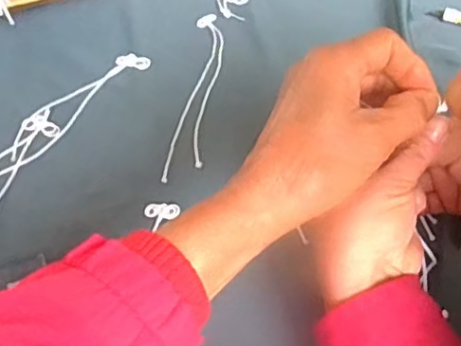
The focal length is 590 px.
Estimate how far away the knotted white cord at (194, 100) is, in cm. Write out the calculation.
Endpoints: (209, 13), (167, 183)
Real size ≈ 16.5 cm
Size in the image = √((209 - 167)² + (183 - 13)²) = 175 px
Distance from the camera = focal length × real size / size in the image = 590 × 16.5 / 175 = 55.6 cm
